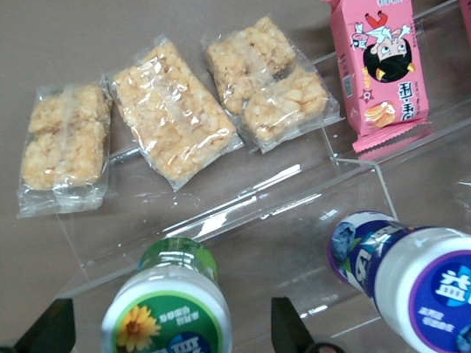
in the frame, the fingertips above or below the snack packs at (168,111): Below
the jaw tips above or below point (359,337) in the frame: Above
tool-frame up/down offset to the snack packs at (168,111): Up by 10 centimetres
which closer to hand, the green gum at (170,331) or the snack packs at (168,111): The green gum
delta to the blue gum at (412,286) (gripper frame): Right by 10 centimetres, up by 1 centimetre, back by 2 centimetres
